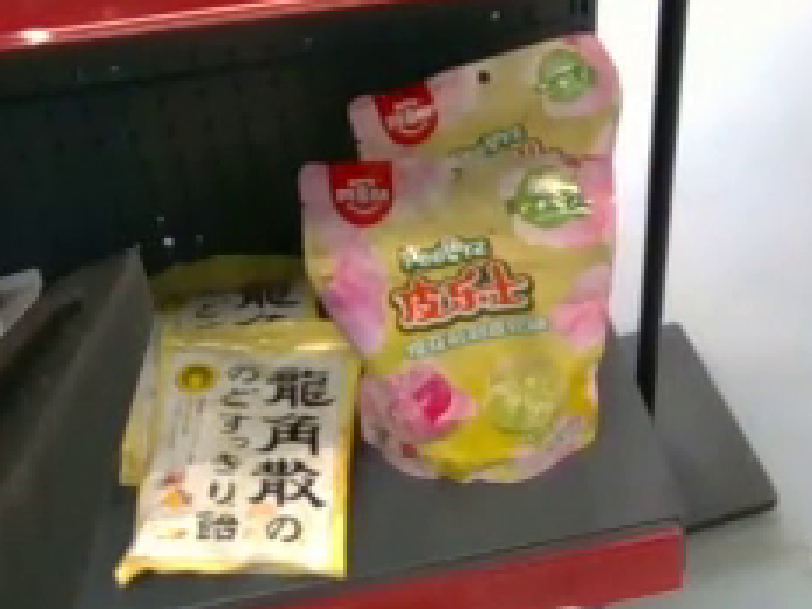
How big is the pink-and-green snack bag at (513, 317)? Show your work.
True size ~ 15.0 cm
Opposite edges: (342, 325), (608, 314)
Size in the image = sqrt((608 - 342)**2 + (325 - 314)**2) = 266 px
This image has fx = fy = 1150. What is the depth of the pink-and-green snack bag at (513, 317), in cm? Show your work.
Distance from the camera = focal length * true size / size in the image = 1150 * 15.0 / 266 = 64.8 cm
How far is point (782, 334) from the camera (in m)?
1.507
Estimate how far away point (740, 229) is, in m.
1.639
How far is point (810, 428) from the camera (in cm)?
139.2
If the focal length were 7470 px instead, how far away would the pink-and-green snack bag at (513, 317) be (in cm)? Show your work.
Distance from the camera = focal length * true size / size in the image = 7470 * 15.0 / 266 = 421.2 cm
